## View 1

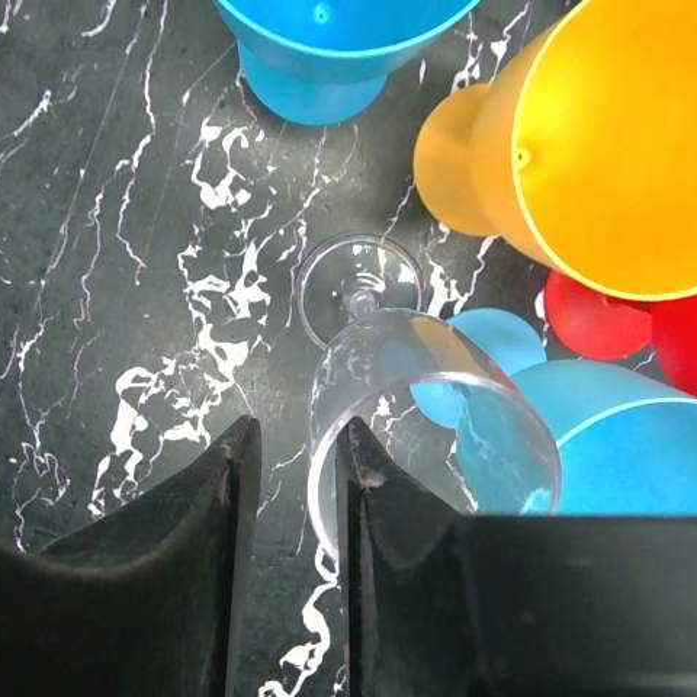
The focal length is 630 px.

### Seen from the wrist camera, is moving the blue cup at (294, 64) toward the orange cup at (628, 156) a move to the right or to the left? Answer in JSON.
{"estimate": "right"}

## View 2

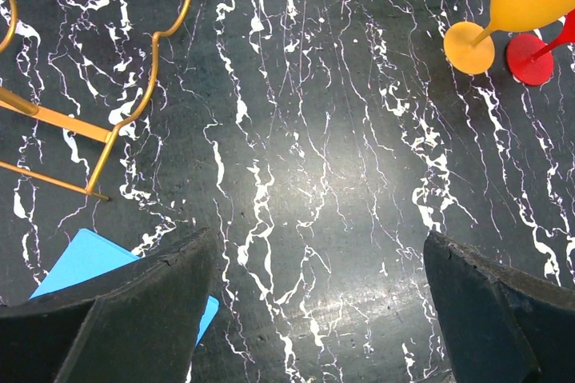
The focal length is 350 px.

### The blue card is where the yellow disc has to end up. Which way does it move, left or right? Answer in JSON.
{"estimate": "left"}

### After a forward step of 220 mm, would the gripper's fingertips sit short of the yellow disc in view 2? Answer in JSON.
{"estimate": true}

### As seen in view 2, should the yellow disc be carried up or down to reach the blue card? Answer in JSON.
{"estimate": "down"}

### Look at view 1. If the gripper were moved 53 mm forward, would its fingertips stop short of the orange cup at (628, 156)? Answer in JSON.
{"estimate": true}

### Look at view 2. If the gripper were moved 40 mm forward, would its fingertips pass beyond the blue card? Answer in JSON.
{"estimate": false}

